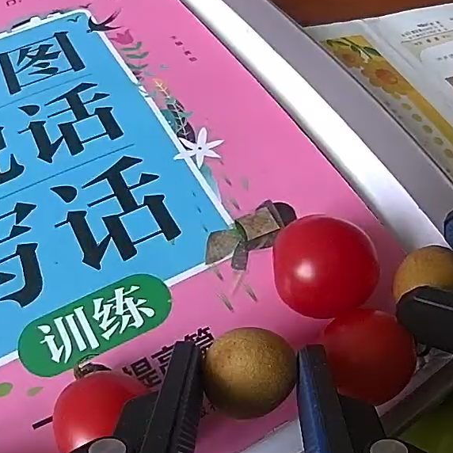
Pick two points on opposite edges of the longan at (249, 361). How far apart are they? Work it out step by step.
Real size ~ 2.3 cm
Opposite edges: (249, 327), (249, 418)
Size in pixels = 418 - 327 = 91 px
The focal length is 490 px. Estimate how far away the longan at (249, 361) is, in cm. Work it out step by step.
Distance = focal length * real size / size in pixels = 490 * 2.3 / 91 = 12.4 cm
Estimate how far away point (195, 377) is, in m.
0.108
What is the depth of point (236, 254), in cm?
16.5
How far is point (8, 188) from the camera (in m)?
0.167
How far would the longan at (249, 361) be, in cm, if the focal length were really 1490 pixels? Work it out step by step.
Distance = focal length * real size / size in pixels = 1490 * 2.3 / 91 = 37.7 cm
